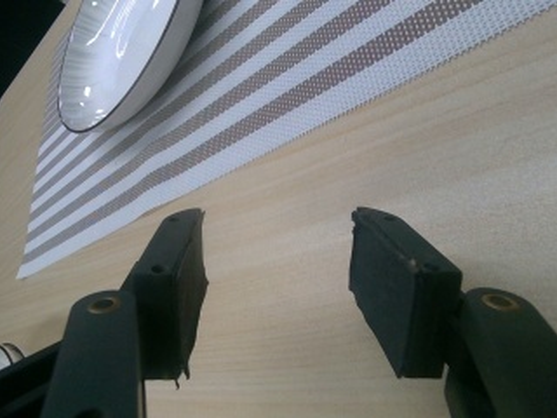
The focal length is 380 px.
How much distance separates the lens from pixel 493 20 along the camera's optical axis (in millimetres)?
130

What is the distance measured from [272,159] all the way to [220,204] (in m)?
0.04

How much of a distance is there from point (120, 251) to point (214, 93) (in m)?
0.12

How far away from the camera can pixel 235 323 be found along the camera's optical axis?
17.0cm

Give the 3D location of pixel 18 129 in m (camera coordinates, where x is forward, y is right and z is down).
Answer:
(0.482, -0.355, -0.108)

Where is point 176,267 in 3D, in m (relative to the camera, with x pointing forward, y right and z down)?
(0.072, -0.020, 0.011)

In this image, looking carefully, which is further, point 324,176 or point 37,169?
point 37,169

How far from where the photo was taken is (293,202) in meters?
0.17

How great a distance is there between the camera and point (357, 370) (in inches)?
5.23

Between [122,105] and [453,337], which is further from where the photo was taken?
[122,105]

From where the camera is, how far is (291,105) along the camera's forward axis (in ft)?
0.58

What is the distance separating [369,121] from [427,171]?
3.1cm

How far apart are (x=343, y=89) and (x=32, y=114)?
1.510ft

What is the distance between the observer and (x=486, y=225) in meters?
0.12

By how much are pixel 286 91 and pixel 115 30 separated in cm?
21.4

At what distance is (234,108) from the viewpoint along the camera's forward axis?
0.20m

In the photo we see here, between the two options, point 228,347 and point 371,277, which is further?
point 228,347

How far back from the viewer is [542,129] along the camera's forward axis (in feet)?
0.38

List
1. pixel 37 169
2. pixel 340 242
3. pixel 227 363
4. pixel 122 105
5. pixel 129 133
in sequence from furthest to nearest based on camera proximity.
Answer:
pixel 37 169 → pixel 129 133 → pixel 122 105 → pixel 227 363 → pixel 340 242

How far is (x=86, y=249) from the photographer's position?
0.908ft

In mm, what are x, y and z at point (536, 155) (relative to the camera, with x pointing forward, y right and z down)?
(115, 73, -15)

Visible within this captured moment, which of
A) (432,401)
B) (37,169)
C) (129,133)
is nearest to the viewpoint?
(432,401)

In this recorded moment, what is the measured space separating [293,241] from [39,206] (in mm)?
322
